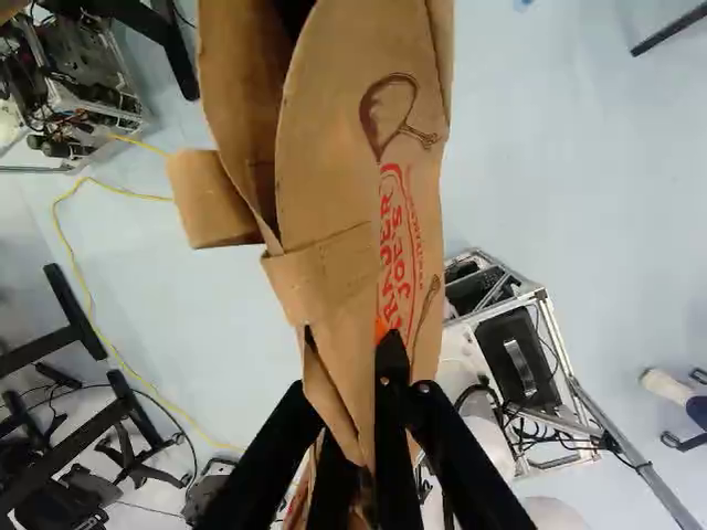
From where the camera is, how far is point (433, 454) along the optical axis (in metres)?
0.113

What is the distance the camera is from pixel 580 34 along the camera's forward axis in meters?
0.856

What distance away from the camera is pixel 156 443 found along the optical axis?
1.645 meters

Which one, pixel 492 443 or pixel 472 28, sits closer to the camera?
pixel 492 443

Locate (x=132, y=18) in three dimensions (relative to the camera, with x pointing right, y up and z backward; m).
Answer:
(-0.721, 0.803, -0.770)

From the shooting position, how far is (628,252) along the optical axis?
1061 millimetres

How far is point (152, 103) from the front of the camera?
1061 mm

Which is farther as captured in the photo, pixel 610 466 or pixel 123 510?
pixel 123 510

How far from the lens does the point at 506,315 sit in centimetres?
64.9

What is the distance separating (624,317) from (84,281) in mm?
2652

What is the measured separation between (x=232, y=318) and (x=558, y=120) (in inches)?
64.41

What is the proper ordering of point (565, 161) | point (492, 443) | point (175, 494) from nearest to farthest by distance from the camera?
point (492, 443), point (565, 161), point (175, 494)

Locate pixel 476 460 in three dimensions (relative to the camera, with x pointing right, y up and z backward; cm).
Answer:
(4.0, -6.5, -9.2)

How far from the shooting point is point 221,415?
1.544 metres

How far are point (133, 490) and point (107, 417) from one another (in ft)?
2.113

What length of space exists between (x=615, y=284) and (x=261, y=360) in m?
1.699

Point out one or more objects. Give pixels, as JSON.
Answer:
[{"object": "bag", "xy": [359, 133]}]

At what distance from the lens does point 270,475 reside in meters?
0.092
